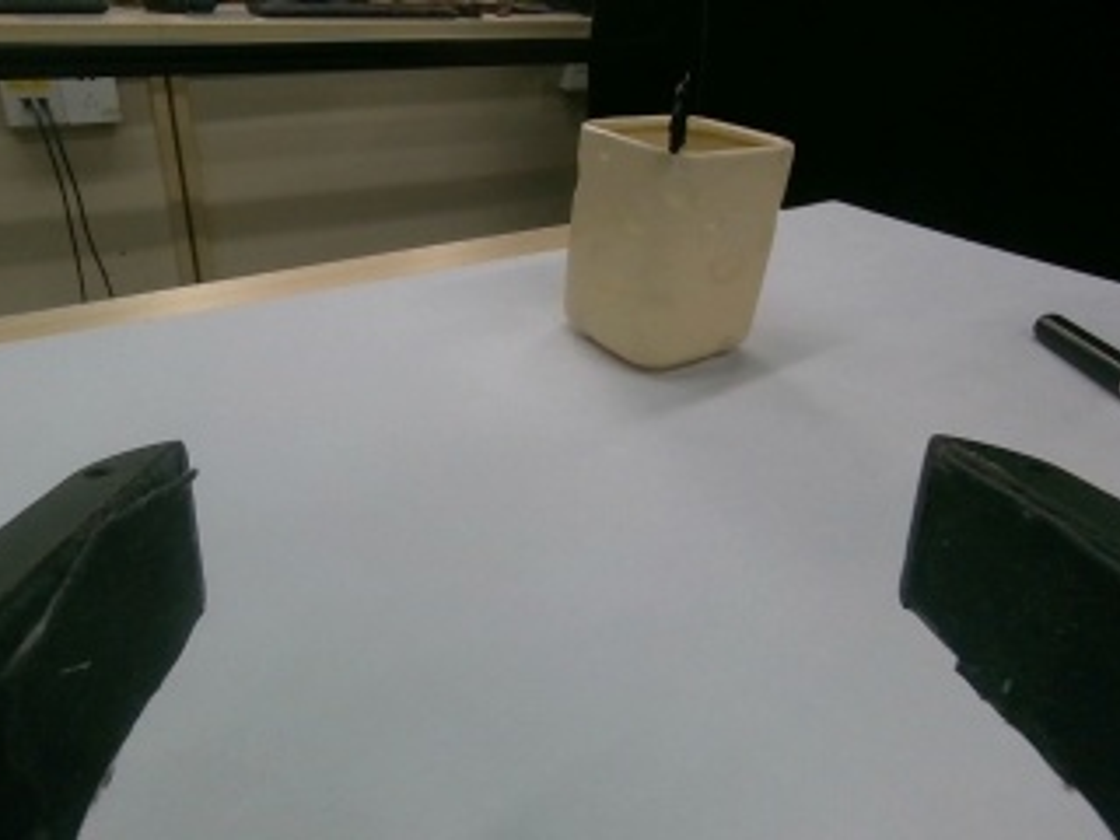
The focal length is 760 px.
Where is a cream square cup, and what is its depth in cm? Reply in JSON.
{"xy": [673, 211], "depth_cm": 33.6}
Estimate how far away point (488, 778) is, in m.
0.190
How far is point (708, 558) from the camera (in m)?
0.266
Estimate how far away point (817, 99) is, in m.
1.145
